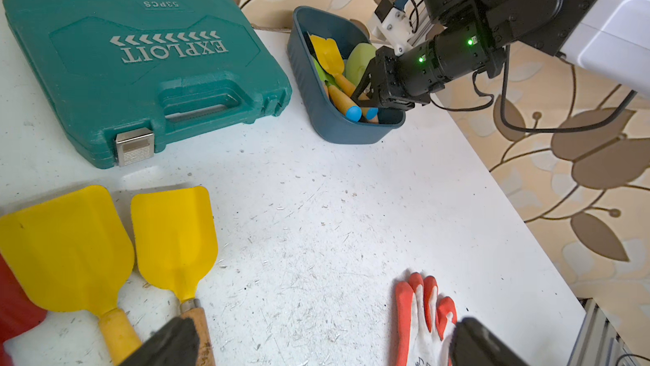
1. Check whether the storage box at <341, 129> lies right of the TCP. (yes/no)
yes
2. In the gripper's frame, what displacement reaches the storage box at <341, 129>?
0.026 m to the right, 0.041 m down, 0.331 m forward
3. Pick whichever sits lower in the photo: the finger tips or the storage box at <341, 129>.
the finger tips
